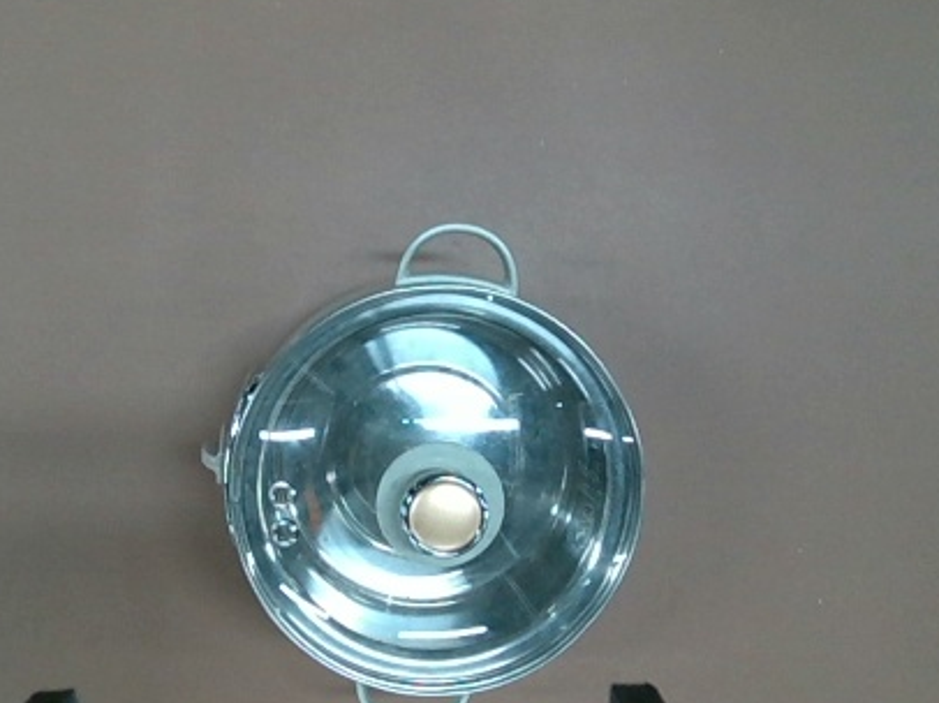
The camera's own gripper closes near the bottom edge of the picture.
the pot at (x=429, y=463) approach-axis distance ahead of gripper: 32.0 cm
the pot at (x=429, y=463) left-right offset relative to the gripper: 2.6 cm to the right
